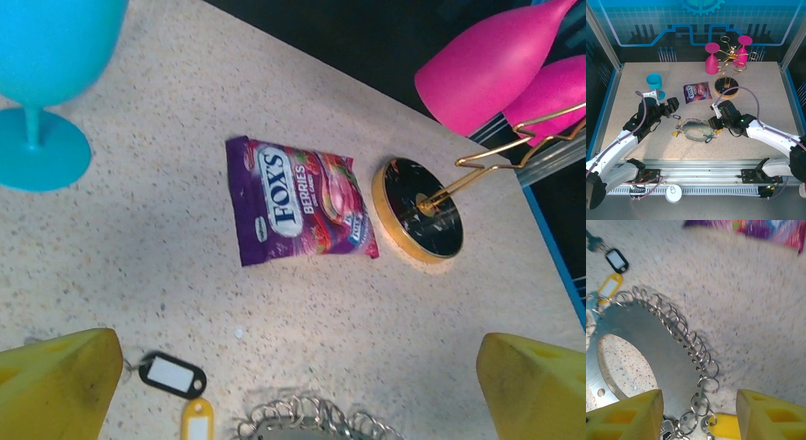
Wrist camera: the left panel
Q1. Relative move from jaws to the black tag @ [172, 374] (mm)? A rough figure will do.
A1. 88 to the left, 137 down, 103 forward

Q2. Using the camera on the wrist, should the hand be nudged up or down to point right at the yellow tag @ [196, 422]?
A2. down

Q3. Looking at the image, is the yellow tag @ [196, 422] situated on the gripper's left or right?
A3. left

Q4. How far ahead of your fingertips is the yellow tag @ [196, 422], counting only the way the gripper faces (mm)? A rough figure will do. Leave out the unit.
A4. 85

